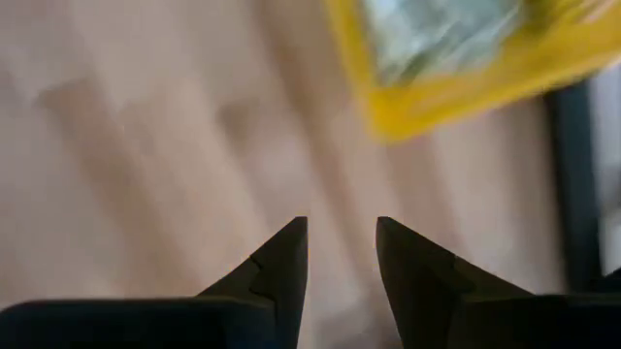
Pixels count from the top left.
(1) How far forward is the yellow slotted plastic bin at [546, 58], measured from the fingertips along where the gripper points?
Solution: 48 millimetres along the approach axis.
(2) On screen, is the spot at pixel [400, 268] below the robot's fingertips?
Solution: Yes.
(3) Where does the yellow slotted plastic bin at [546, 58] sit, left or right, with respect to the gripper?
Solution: Right, no doubt.
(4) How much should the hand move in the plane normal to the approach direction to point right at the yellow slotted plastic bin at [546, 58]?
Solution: The gripper should go 89 millimetres right and 56 millimetres up.
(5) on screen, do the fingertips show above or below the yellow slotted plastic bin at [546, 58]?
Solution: The fingertips appear below the yellow slotted plastic bin at [546, 58] in the photo.
